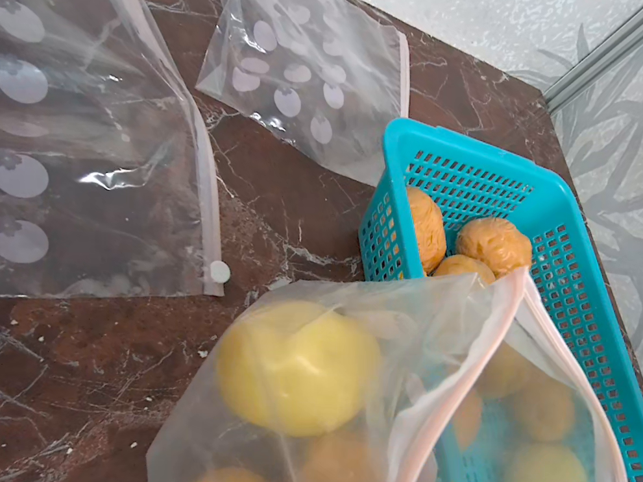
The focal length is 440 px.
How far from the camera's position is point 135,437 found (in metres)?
0.27

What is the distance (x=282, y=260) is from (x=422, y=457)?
11.17 inches

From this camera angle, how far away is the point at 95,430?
0.27m

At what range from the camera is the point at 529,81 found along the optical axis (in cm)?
78.9

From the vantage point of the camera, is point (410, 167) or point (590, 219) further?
point (590, 219)

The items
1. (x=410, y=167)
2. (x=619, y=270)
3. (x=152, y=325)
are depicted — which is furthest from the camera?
(x=619, y=270)

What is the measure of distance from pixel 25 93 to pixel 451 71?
50.5 centimetres

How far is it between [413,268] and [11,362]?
9.23 inches

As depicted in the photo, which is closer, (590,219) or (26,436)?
(26,436)

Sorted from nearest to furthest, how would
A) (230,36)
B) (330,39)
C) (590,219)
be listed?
(230,36), (330,39), (590,219)

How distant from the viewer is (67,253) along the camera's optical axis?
0.30 meters

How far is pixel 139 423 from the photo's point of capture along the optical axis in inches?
10.90

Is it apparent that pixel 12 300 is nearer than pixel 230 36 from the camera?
Yes

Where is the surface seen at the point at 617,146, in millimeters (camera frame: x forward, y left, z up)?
(706, -521, 156)

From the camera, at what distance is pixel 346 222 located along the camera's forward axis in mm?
419

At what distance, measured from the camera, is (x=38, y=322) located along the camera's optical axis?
279 millimetres

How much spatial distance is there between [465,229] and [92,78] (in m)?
0.34

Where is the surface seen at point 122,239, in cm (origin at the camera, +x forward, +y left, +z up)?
(31.6, 12.6, -0.1)

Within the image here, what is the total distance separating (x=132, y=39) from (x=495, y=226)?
34.7cm

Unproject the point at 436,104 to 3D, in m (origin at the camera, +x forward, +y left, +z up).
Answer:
(0.579, -0.156, 0.168)

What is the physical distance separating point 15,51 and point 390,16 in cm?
43.6

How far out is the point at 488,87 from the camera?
0.67m

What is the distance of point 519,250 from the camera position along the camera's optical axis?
1.417ft
